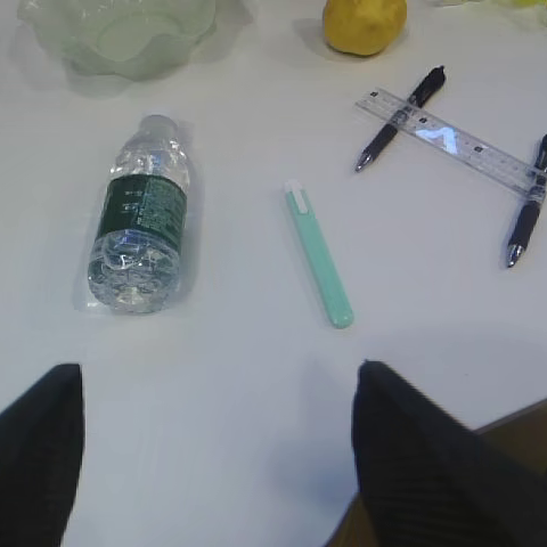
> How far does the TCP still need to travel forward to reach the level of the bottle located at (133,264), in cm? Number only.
22.7
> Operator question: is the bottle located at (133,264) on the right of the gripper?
no
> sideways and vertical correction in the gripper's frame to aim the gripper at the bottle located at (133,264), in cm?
left 5.0 and down 6.1
